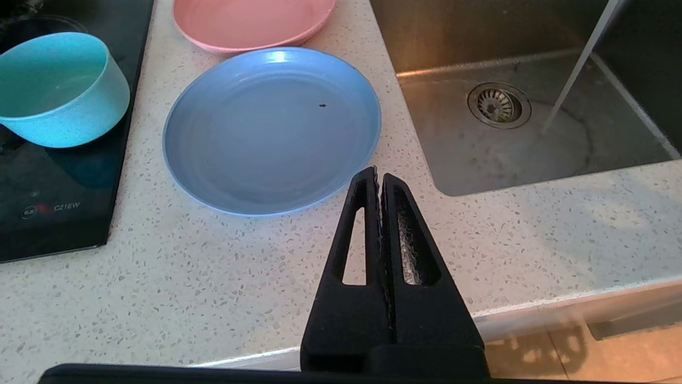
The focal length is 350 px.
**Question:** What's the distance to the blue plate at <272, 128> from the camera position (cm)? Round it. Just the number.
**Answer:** 35

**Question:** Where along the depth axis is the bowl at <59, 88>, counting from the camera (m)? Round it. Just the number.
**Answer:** 0.36

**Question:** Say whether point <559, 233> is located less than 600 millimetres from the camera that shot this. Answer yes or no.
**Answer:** Yes.

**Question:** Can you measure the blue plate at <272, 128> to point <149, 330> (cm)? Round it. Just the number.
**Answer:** 21

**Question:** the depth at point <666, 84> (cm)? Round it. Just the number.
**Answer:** 58

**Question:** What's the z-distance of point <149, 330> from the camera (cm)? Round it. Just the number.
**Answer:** 26

